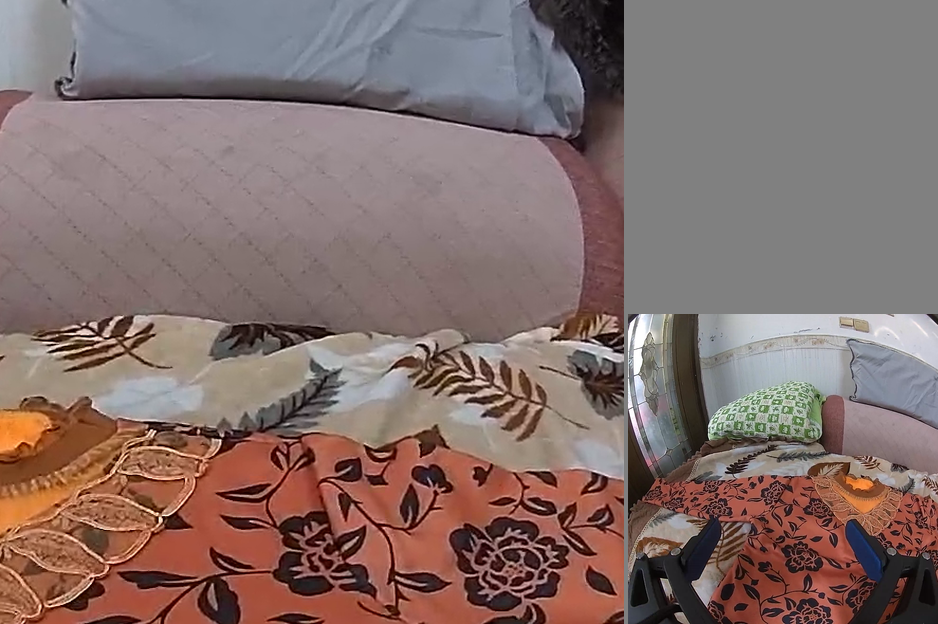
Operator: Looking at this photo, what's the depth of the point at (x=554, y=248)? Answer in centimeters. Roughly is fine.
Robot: approximately 69 cm
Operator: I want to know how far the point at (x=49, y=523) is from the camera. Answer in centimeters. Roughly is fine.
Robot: approximately 32 cm
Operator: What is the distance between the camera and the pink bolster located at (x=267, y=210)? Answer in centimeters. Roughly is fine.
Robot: approximately 62 cm
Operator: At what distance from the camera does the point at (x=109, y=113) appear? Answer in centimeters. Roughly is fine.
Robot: approximately 64 cm
